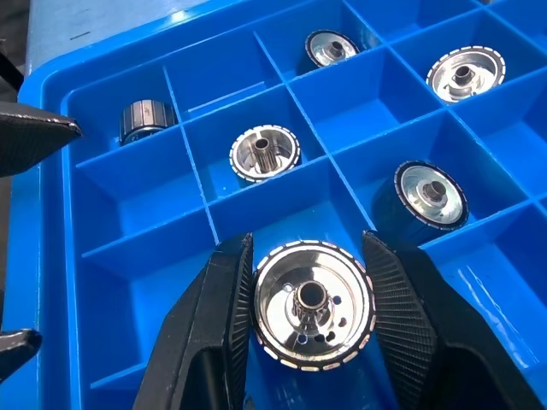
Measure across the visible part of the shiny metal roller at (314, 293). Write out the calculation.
Physical size ≈ 3.7 cm
Endpoints: (314, 240), (314, 371)
Apparent size = 371 - 240 = 131 px
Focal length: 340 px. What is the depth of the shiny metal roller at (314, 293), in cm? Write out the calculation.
Depth = focal length × physical size / apparent size = 340 × 3.7 / 131 = 9.6 cm
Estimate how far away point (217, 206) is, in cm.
13.1
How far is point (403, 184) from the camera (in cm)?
13.7
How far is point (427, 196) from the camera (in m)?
0.13
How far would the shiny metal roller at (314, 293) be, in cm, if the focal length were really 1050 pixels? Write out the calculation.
Depth = focal length × physical size / apparent size = 1050 × 3.7 / 131 = 29.7 cm
